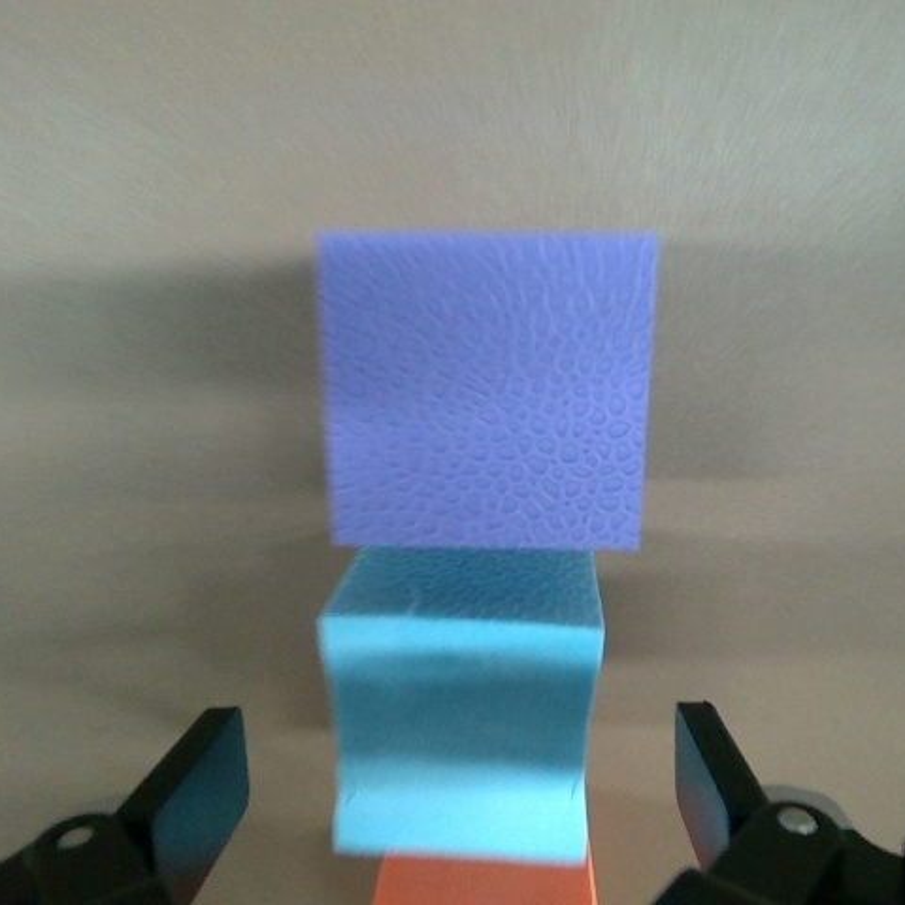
(1) Tell me the distance between the camera and the blue block located at (460, 655). Answer in m.
Solution: 0.139 m.
(2) Determine the left-right offset of the purple block located at (487, 357) from the fingertips. Answer in m.
Solution: Right: 0.006 m.
(3) Robot, is the orange block located at (449, 875) under 0.04 m from your finger tips? True or false?
Solution: False.
